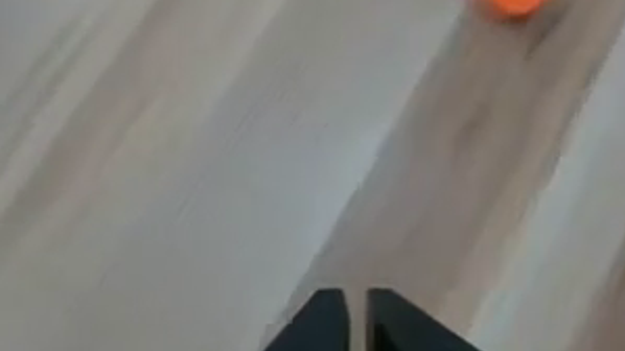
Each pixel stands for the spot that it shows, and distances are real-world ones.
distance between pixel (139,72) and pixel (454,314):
103 mm
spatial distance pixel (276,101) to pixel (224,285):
51 mm
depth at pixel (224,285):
166 mm
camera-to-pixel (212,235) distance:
168 mm
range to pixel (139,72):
176 mm
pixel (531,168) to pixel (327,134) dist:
58 mm
